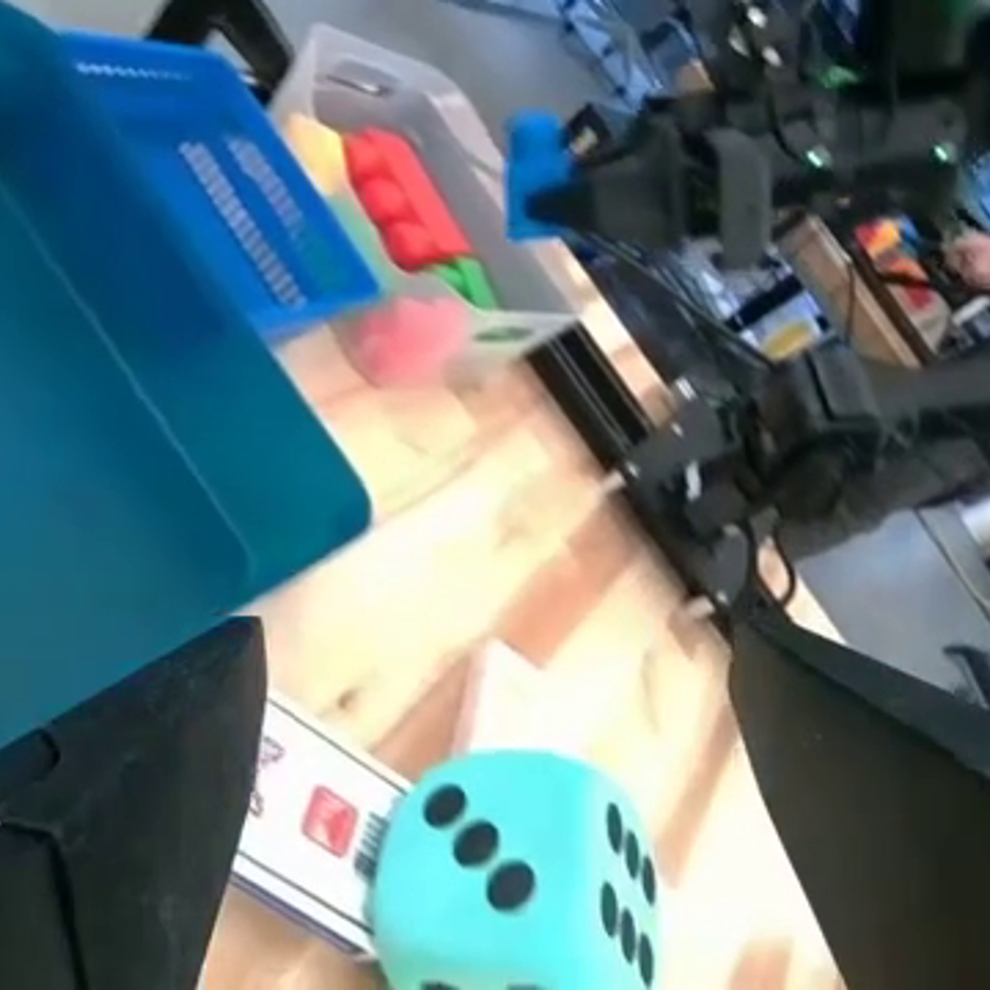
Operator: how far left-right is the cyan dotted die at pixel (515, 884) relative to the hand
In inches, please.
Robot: About 0.6 inches to the right, I think.
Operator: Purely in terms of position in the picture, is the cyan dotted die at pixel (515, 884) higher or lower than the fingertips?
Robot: In the picture, the cyan dotted die at pixel (515, 884) appears lower than the fingertips.
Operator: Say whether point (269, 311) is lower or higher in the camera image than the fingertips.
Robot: Point (269, 311) is higher in the camera image.
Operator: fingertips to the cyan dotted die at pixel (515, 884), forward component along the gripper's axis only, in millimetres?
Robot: Around 130 millimetres to go.
